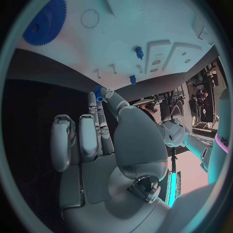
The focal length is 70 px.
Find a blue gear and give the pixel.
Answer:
(45, 22)

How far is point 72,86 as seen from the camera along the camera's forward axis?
0.614 feet

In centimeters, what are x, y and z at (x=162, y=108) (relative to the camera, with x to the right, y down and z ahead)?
(107.1, -14.4, 126.1)

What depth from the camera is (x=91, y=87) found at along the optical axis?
234 millimetres

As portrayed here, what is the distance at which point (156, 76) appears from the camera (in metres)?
0.216

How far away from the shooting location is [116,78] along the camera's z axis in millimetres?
210

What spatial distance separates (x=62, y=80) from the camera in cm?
13.9

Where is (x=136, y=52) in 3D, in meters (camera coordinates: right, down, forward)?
(0.045, -0.108, 0.107)

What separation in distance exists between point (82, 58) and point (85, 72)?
0.137ft

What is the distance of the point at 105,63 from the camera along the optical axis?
13.2cm

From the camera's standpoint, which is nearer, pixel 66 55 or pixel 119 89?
pixel 66 55

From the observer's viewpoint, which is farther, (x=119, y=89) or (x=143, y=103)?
(x=143, y=103)

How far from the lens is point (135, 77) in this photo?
223 mm

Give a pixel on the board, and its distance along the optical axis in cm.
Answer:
(121, 49), 10.2 cm

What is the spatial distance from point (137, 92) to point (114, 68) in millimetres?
302

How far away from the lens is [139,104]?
5.453 ft

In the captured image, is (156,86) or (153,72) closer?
(153,72)

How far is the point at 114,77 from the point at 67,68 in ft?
0.465

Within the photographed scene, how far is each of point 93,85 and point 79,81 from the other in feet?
0.191
